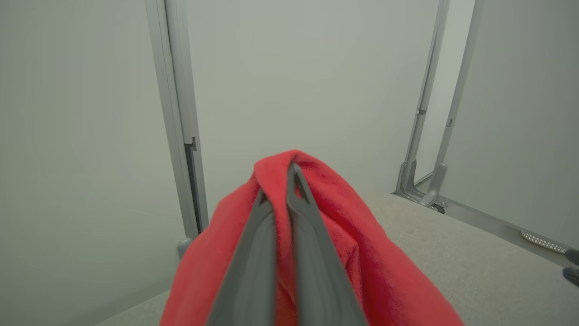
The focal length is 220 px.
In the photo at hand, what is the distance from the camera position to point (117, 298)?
19.89 inches

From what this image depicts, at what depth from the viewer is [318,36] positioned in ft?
1.97

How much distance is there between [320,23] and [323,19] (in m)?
0.01

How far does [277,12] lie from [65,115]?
0.47 m

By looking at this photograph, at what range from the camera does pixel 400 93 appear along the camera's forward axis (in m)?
0.91

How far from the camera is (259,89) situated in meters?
0.56

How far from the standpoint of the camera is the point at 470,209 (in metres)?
1.02

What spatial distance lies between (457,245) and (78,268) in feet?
2.49

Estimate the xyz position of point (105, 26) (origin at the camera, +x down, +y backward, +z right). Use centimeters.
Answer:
(-22.3, -35.6, -30.7)

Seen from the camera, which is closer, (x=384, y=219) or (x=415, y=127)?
(x=384, y=219)

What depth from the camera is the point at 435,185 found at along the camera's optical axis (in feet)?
3.64

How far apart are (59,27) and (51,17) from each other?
0.62 inches

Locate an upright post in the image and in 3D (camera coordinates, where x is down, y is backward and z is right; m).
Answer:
[174, 112], at (-0.096, -0.464, -0.238)

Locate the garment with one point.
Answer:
[361,235]

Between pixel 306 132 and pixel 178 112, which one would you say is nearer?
pixel 178 112

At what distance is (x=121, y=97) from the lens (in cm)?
40.1

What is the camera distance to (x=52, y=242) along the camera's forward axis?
401mm

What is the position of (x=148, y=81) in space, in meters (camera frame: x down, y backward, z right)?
(-0.148, -0.419, -0.267)

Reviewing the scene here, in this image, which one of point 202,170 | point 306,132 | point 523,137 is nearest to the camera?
point 202,170
